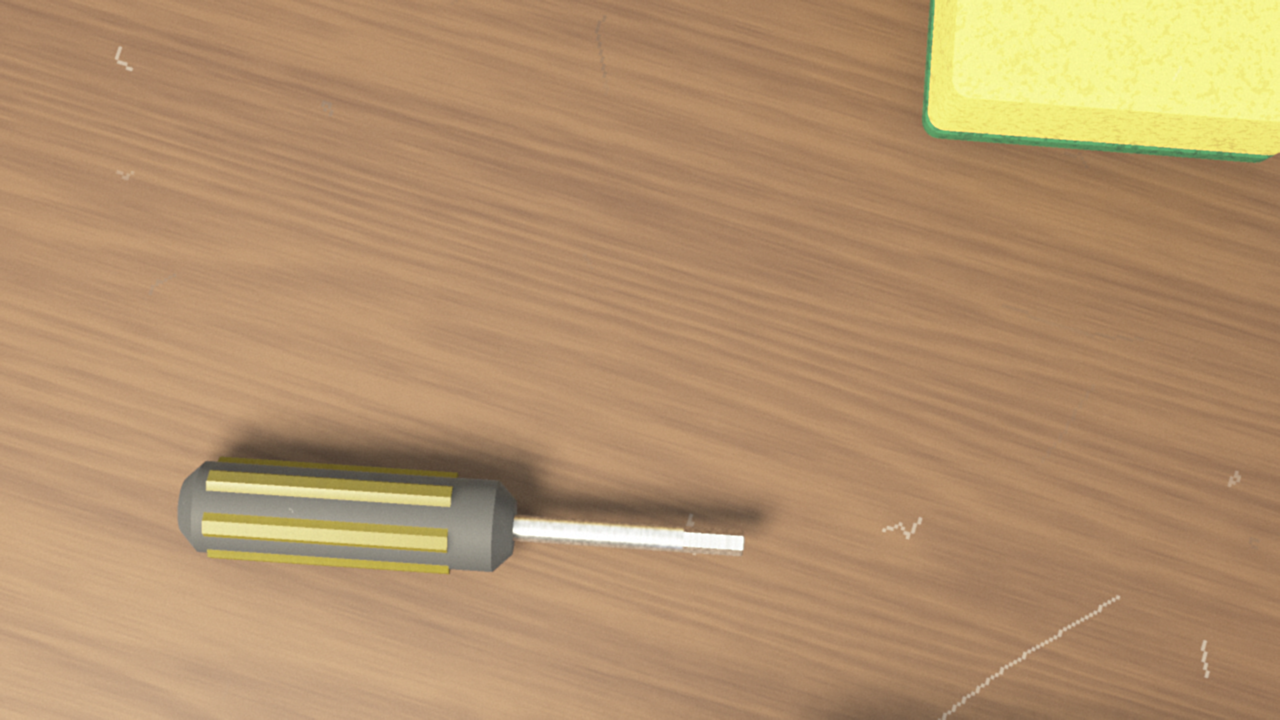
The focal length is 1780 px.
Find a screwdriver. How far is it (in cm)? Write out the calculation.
Position in the image: (391, 519)
Endpoints: (178, 504), (743, 543)
Apparent span = sqrt((743 - 178)^2 + (543 - 504)^2) = 566 px
Physical span ≈ 9.1 cm
Depth = focal length * physical span / apparent span = 1780 * 9.1 / 566 = 28.6 cm
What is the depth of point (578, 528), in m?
0.29
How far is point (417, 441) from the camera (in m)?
0.30
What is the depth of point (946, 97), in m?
0.28
